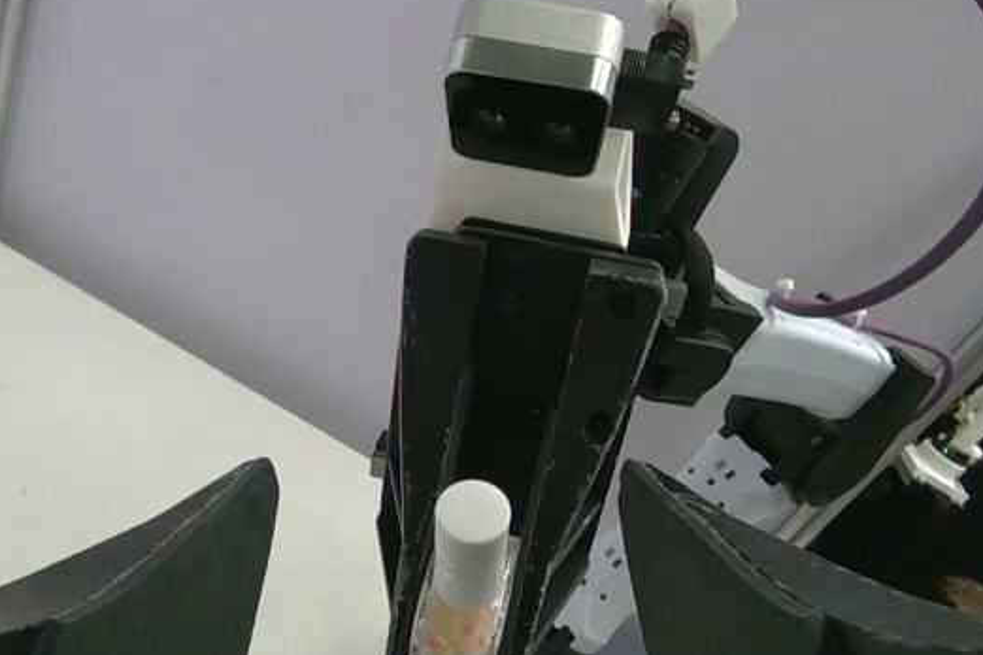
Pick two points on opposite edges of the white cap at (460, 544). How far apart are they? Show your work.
Real span ~ 1.5 cm
Endpoints: (433, 544), (505, 546)
Apparent span = sqrt((505 - 433)**2 + (546 - 544)**2) = 72 px
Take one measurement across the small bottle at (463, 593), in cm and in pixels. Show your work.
Real span ~ 1.9 cm
Endpoints: (424, 586), (506, 601)
Apparent span = sqrt((506 - 424)**2 + (601 - 586)**2) = 83 px
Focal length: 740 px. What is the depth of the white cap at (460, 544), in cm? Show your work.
Depth = focal length * real span / apparent span = 740 * 1.5 / 72 = 15.4 cm
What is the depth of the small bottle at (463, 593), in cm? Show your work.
Depth = focal length * real span / apparent span = 740 * 1.9 / 83 = 16.9 cm
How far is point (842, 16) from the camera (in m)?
0.63
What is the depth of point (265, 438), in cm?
79.6
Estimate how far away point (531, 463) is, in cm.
22.8
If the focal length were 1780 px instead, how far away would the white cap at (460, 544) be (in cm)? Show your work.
Depth = focal length * real span / apparent span = 1780 * 1.5 / 72 = 37.1 cm
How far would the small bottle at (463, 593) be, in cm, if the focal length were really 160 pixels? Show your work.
Depth = focal length * real span / apparent span = 160 * 1.9 / 83 = 3.7 cm
